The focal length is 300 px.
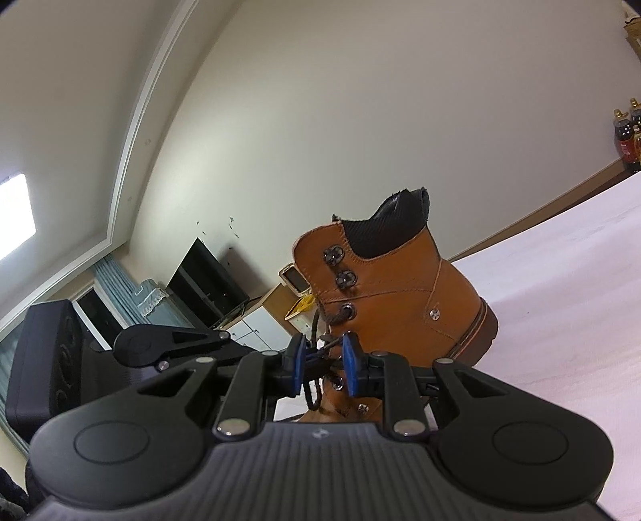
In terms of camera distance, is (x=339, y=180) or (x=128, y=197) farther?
(x=128, y=197)

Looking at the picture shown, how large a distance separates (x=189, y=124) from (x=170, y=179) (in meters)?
0.771

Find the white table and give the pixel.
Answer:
(561, 321)

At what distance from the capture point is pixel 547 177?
4.418 ft

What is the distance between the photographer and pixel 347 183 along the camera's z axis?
200.6cm

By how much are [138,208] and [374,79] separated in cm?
366.3

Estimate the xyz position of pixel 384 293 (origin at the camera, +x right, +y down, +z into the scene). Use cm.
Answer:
(3.7, 1.1, 19.2)

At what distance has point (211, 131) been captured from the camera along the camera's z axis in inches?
88.31

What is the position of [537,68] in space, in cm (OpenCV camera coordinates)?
(114.4, -113.3, 101.1)

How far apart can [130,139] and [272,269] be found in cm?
216.1

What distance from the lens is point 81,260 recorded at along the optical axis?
352.0 cm

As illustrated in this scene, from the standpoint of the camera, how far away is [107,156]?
2.525 metres

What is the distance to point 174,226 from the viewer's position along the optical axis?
3252mm

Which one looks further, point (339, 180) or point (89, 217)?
point (89, 217)

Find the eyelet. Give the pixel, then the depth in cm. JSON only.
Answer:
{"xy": [347, 311], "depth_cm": 18.9}

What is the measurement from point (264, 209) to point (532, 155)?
82.33 inches

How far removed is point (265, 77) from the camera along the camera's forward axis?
1.758 meters

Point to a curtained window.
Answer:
[116, 289]

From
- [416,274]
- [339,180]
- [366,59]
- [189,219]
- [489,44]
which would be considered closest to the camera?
[416,274]

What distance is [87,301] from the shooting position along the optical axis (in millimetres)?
4110
